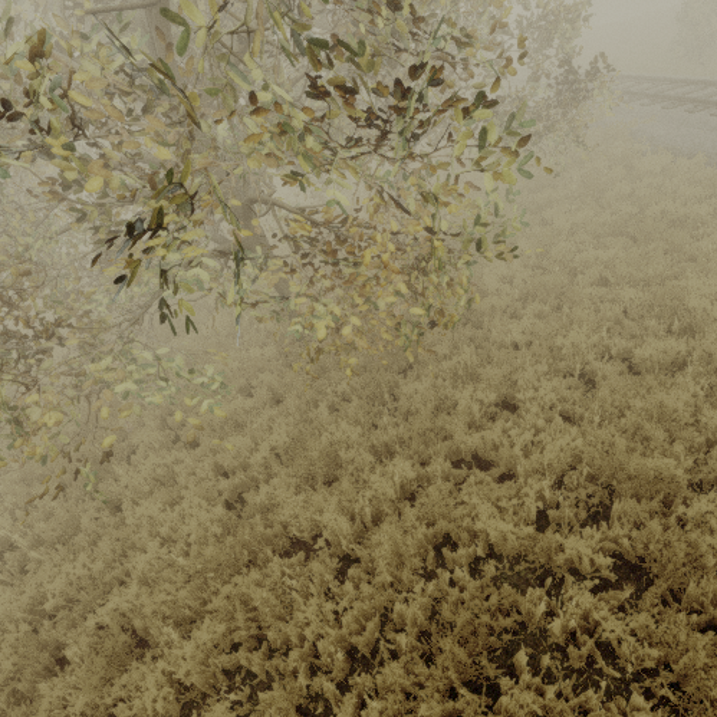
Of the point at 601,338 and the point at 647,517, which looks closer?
the point at 647,517

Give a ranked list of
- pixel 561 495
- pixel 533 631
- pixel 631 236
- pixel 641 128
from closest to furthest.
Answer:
1. pixel 533 631
2. pixel 561 495
3. pixel 631 236
4. pixel 641 128

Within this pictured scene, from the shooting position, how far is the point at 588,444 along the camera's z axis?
5242 mm

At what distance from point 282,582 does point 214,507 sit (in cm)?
150

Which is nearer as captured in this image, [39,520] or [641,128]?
[39,520]

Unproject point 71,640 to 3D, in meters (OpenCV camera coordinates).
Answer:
(-2.98, 2.96, 4.82)

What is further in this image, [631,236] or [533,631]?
[631,236]

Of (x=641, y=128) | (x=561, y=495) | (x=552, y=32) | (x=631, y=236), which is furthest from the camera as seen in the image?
(x=641, y=128)

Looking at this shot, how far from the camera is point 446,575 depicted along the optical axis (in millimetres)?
4471

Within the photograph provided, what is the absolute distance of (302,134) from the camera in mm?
3052

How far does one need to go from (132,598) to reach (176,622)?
0.55 metres

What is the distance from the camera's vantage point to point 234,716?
3979 millimetres

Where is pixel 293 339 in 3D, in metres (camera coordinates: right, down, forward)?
(-1.22, -0.32, 9.13)

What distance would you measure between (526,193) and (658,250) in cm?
452

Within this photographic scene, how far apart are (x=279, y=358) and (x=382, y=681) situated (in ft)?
19.5

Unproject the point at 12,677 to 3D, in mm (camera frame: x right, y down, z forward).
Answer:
(-3747, 3493, 5047)

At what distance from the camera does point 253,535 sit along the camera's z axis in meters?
5.36

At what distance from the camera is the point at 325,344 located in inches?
221

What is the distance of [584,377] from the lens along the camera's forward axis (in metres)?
6.60

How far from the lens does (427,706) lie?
3528 mm

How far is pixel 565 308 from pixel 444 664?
5.97m

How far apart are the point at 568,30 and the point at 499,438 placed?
1010cm
